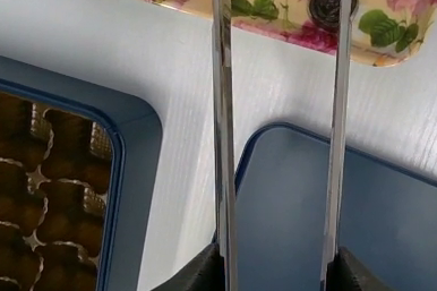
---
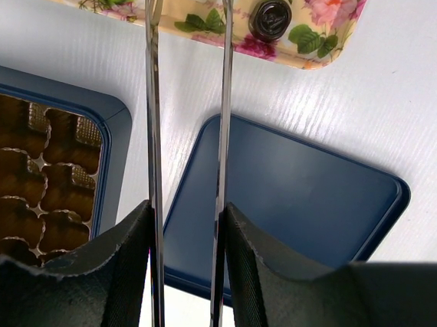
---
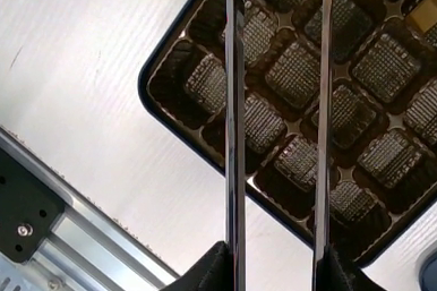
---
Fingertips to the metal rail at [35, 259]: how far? 300 mm, roughly.
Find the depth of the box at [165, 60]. Somewhere near 262 mm.
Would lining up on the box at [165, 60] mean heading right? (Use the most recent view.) Nope
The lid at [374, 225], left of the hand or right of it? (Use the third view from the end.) From what I can see, right.
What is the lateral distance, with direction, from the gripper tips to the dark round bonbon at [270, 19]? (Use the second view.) For the dark round bonbon at [270, 19]: 54 mm right.
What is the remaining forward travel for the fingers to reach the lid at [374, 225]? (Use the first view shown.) Estimated 91 mm.
